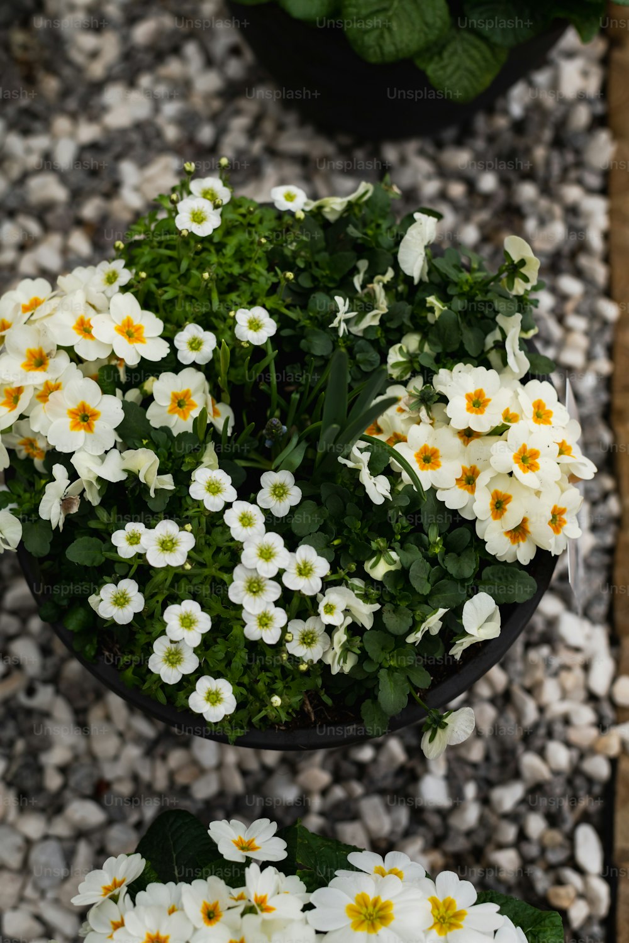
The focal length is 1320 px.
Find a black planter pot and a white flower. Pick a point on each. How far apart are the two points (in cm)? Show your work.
Black planter pot: at (319, 733), depth ≈ 64.3 cm
White flower: at (385, 865), depth ≈ 59.3 cm
Gap in the image plane ≈ 5.8 cm
Depth gap = 64.3 - 59.3 = 5.0 cm
Straight-line distance = √(gap in the image plane² + depth gap²) = √(5.8² + 5.0²) = 7.7 cm
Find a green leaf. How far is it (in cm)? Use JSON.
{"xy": [463, 66], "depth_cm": 79.8}
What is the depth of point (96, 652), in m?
0.656
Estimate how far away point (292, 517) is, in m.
0.632
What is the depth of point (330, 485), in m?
0.631
